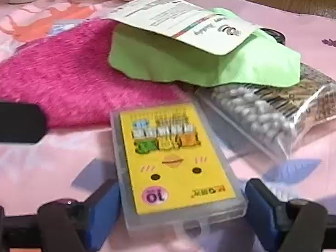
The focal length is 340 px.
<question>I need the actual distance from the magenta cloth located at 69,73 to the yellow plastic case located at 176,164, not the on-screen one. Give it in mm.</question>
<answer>132 millimetres</answer>
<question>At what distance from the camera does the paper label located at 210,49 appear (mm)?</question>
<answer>213 millimetres</answer>
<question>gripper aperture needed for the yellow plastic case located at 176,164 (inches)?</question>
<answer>1.9 inches</answer>
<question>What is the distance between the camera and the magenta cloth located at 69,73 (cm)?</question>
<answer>24.3 centimetres</answer>
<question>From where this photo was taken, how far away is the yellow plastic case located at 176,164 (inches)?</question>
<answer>6.0 inches</answer>
